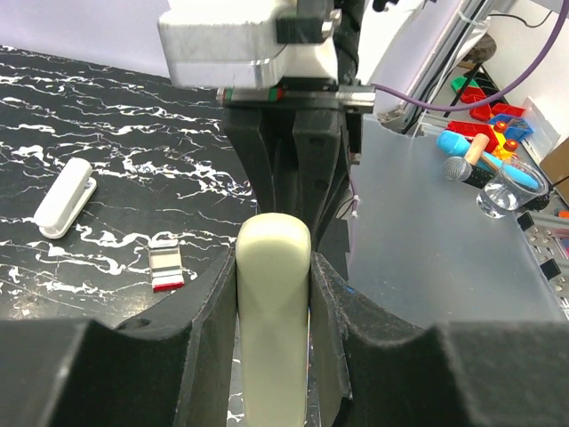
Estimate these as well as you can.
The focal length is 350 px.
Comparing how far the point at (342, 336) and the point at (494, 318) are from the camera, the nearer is the point at (342, 336).
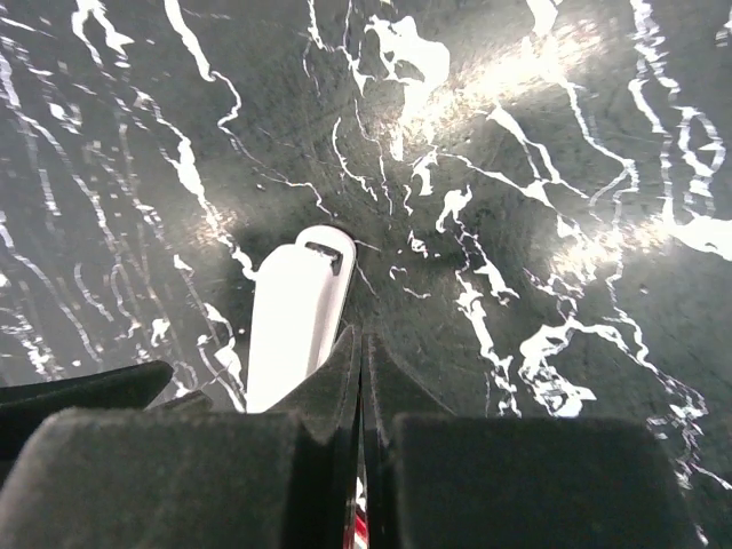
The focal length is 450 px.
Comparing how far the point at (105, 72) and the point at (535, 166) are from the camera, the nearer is the point at (535, 166).
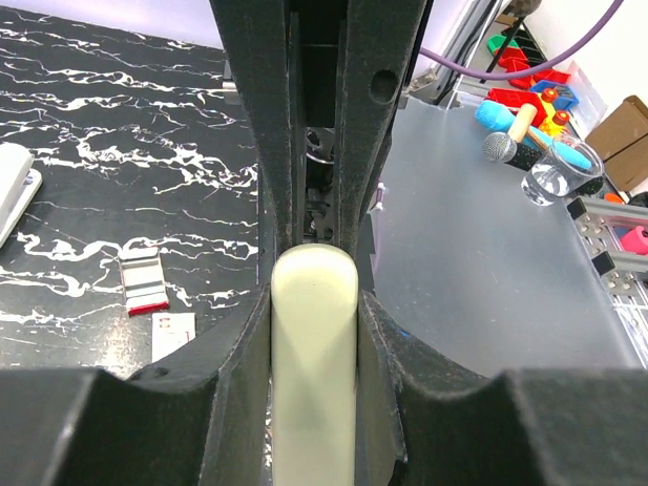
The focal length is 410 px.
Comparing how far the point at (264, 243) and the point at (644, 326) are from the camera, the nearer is the point at (264, 243).
